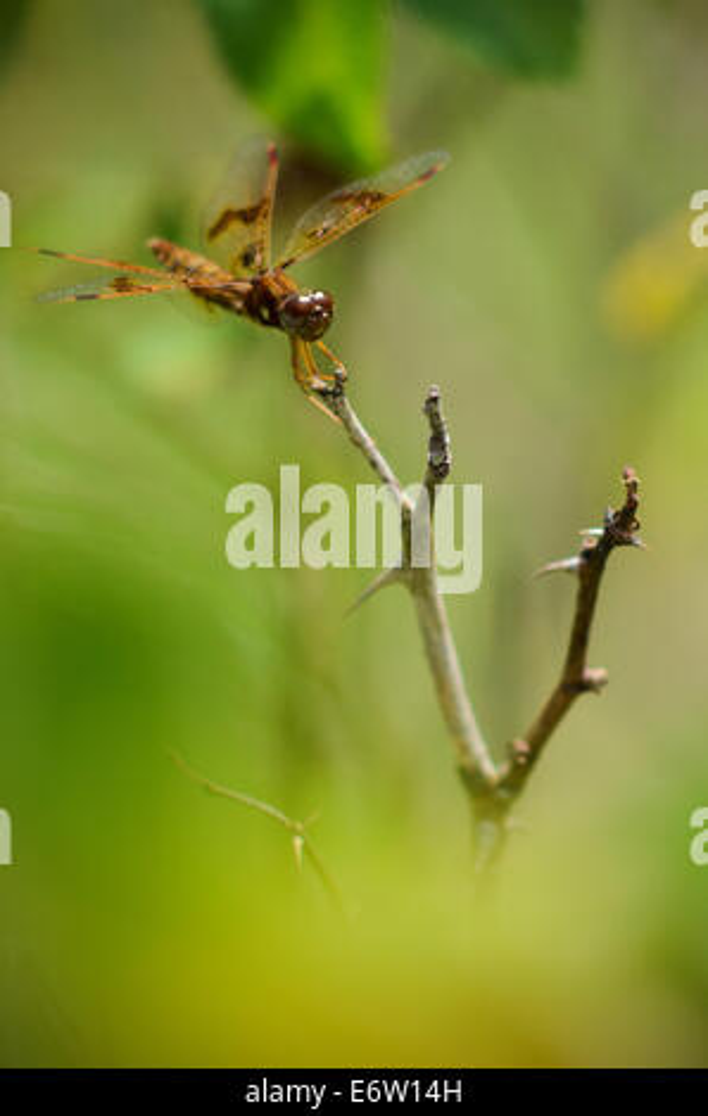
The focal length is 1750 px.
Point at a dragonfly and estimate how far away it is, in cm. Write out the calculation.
Position in the image: (250, 257)
Opposite edges: (41, 300), (445, 162)
Size in the image = √((445 − 41)² + (300 − 162)²) = 427 px
Real size ≈ 3.1 cm
Distance from the camera = focal length × real size ÷ size in the image = 1750 × 3.1 ÷ 427 = 12.7 cm
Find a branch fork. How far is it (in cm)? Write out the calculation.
Position in the image: (440, 639)
Opposite edges: (431, 388), (497, 853)
Size in the image = √((497 − 431)² + (853 − 388)²) = 470 px
Real size ≈ 3.1 cm
Distance from the camera = focal length × real size ÷ size in the image = 1750 × 3.1 ÷ 470 = 11.5 cm
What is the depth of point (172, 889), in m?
0.081
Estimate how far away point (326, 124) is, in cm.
15.0
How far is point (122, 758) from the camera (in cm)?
7.9
